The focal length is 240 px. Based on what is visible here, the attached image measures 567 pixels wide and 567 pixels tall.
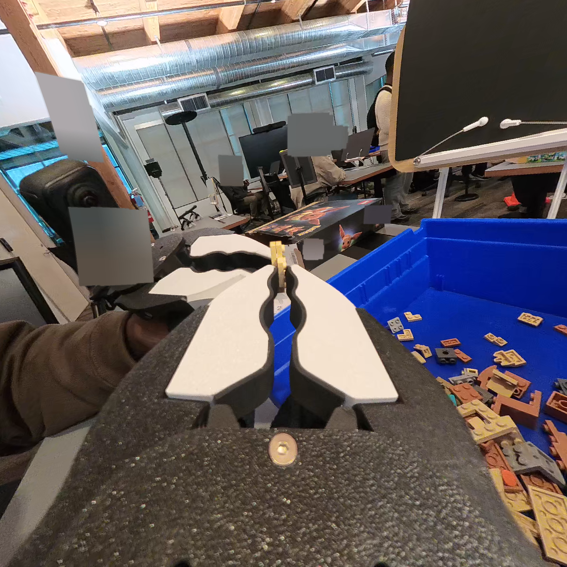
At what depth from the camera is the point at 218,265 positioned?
0.631 ft

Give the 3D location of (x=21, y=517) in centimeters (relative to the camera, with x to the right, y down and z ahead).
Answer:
(-25.3, 22.5, 22.9)

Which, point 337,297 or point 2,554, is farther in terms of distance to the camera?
point 2,554

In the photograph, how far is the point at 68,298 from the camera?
10.530 feet

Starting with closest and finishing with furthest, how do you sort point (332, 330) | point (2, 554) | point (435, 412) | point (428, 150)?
point (435, 412) → point (332, 330) → point (2, 554) → point (428, 150)

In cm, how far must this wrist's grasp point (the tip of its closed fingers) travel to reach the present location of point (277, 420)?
14.7

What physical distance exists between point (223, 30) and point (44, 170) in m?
5.887

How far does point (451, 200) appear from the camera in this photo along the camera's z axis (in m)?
3.087

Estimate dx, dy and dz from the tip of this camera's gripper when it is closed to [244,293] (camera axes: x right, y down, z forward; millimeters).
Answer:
(-16, 13, -42)

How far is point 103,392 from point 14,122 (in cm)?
473.3

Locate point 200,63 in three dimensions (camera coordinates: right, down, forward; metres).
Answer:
(-1.362, -3.633, 3.926)

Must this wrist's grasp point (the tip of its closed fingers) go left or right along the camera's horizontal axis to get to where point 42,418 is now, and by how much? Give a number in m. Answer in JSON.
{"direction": "left", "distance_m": 0.292}

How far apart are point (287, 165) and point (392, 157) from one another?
174.2cm

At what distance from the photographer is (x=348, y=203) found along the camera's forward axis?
654 mm

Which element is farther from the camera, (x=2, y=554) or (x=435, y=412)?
(x=2, y=554)

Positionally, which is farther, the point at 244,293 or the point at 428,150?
the point at 428,150

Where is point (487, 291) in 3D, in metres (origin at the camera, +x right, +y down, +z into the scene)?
(0.252, 0.010, 0.294)

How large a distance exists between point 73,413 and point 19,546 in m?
0.115

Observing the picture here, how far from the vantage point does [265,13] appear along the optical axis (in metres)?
4.205

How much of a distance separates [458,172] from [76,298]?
5980 millimetres

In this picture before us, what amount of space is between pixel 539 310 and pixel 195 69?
18.017 ft

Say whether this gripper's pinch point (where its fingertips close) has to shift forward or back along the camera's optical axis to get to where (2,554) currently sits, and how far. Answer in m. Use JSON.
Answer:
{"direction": "forward", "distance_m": 0.061}

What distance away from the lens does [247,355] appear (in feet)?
0.246

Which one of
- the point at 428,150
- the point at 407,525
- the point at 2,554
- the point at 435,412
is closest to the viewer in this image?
the point at 407,525

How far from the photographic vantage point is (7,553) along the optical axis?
0.673 feet

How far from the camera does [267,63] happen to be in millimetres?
4643

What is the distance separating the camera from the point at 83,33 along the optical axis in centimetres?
350.5
